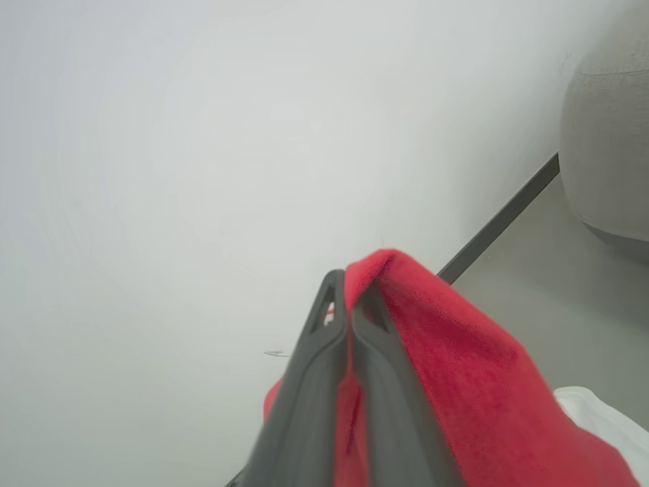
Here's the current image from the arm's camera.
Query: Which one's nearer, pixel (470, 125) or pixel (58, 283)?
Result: Pixel (58, 283)
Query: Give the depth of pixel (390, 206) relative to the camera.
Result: 0.625 m
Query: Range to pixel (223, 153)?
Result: 0.490 m
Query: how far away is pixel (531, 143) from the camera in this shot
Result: 0.732 m
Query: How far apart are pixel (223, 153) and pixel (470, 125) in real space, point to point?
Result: 0.460 m
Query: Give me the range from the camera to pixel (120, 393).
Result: 0.525 m
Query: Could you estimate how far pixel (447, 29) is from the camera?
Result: 0.569 m
